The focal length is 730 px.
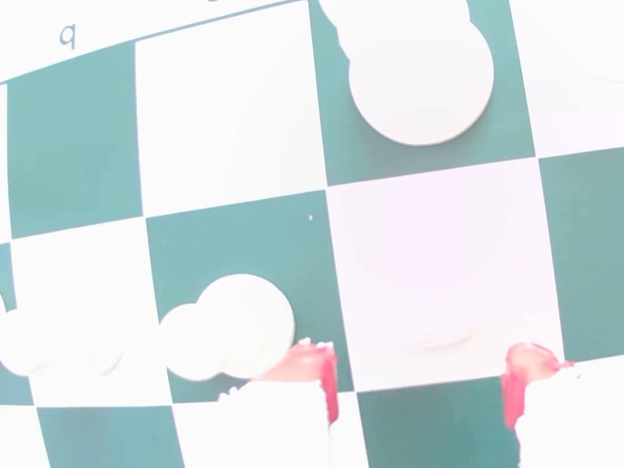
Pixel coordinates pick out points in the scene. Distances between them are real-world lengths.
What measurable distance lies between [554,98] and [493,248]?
0.096ft

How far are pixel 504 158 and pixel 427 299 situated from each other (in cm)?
2.8

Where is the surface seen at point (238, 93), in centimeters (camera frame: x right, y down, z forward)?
(-1.5, -2.7, 13.6)

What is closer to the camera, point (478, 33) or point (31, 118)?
point (478, 33)

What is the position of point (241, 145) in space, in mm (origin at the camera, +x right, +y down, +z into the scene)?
(-14, -17, 135)

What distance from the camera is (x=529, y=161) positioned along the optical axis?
4.82 inches

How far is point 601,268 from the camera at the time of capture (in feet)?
0.390

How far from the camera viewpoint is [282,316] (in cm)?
13.0

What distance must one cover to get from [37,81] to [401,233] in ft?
0.295

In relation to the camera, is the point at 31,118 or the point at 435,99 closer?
the point at 435,99

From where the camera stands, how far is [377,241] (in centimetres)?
12.9

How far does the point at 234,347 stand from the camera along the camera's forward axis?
124 mm

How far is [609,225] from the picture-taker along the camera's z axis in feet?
0.390

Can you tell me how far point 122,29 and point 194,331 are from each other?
7.1 cm

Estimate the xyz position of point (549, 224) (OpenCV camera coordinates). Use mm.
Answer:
(41, -2, 121)

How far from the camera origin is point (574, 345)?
120mm

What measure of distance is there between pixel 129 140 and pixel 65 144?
0.017m

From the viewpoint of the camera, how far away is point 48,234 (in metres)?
0.146

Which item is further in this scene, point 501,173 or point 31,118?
point 31,118

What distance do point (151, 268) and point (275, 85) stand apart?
4.3 cm

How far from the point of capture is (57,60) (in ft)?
0.482
